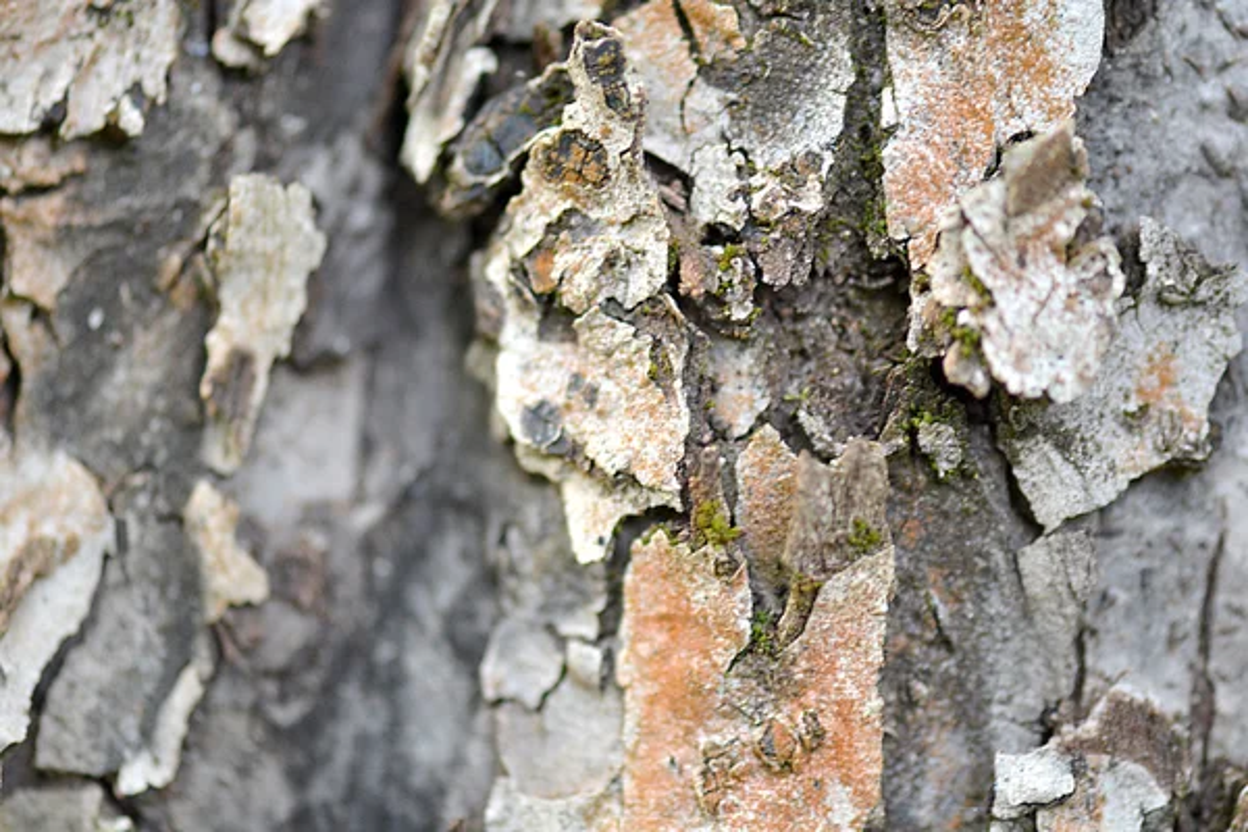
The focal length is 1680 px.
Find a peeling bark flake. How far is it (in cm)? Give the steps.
Position in the image: (254, 304)
Edge pixels: (221, 471), (277, 184)
Span in the image = √((277 − 221)² + (471 − 184)²) = 292 px
Real span ≈ 4.6 cm
Distance from the camera = focal length × real span / span in the image = 1680 × 4.6 / 292 = 26.5 cm
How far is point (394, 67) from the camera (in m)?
0.269
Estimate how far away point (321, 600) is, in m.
0.275
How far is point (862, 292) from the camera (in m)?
0.244
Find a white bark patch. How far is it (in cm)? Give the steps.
Position in the image: (581, 346)
Edge pixels: (585, 26), (598, 558)
Span in the image = √((598 − 585)² + (558 − 26)²) = 532 px
Real span ≈ 7.7 cm
Distance from the camera = focal length × real span / span in the image = 1680 × 7.7 / 532 = 24.3 cm
